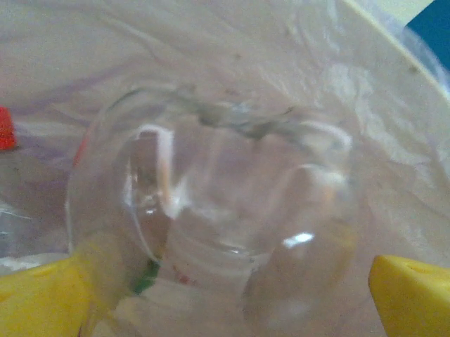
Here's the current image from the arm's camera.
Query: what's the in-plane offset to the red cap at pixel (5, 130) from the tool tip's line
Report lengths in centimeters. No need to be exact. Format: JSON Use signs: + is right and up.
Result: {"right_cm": -10, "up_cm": 3}
